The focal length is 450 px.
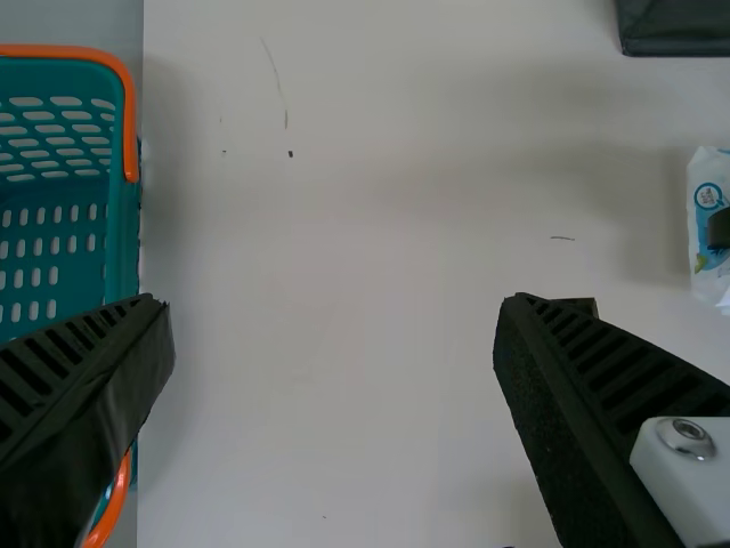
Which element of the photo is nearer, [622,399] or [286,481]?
[622,399]

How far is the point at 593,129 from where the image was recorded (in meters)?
0.434

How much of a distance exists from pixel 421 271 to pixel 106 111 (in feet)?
1.050

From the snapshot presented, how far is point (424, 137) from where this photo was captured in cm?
41.7

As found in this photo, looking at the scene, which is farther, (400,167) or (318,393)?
(400,167)

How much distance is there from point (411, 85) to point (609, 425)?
412mm

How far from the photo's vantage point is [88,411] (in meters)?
0.074

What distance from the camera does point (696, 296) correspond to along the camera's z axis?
400 mm

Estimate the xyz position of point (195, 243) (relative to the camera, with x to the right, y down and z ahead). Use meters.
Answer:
(-0.143, -0.020, 0.374)

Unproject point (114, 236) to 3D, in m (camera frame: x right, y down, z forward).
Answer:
(-0.170, -0.020, 0.301)

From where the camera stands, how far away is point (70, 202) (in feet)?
1.663

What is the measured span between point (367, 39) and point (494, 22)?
13.6 centimetres

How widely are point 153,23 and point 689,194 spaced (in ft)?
1.701

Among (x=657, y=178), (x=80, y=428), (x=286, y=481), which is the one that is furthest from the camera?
(x=657, y=178)

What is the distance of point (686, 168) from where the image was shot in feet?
1.401

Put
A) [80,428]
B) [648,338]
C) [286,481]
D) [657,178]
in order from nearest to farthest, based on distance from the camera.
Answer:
1. [80,428]
2. [286,481]
3. [648,338]
4. [657,178]

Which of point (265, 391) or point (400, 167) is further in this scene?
point (400, 167)

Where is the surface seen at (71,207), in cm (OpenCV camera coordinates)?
(-33.6, -6.8, 50.4)

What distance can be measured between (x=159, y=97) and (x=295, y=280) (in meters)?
0.214

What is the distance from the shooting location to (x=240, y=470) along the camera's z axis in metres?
0.334

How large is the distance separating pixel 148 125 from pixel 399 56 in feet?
0.806

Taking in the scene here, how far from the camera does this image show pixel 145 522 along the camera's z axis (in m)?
0.320

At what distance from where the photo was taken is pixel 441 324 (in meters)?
0.375
